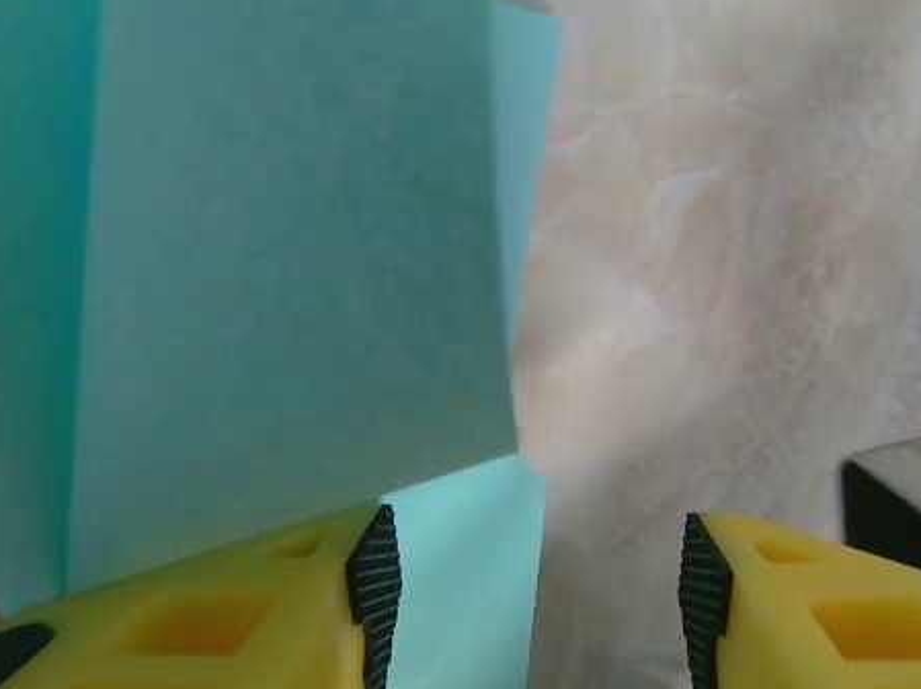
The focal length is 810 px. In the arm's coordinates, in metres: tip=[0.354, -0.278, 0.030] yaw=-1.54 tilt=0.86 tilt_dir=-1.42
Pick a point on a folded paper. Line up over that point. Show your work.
Folded paper: at (279, 228)
Going straight down, the gripper lands at: (453, 495)
Error right in the picture ~ -0.020 m
Error up in the picture ~ 0.042 m
Picture right, in the arm's axes = (cos(yaw), sin(yaw)) = (cos(-1.54), sin(-1.54)) = (0.031, -1.000)
Picture up, in the arm's axes = (-sin(yaw), cos(yaw)) = (1.000, 0.031)
Move = error right * picture right + error up * picture up = -0.020 * (0.031, -1.000) + 0.042 * (1.000, 0.031) = (0.041, 0.021) m
Goal = tip + move = (0.354, -0.278) + (0.041, 0.021) = (0.395, -0.257) m
Length of the move = sqrt(0.041**2 + 0.021**2) = 0.046 m
Lined up before the move (within 0.02 m)? 0.046 >= 0.02, so no
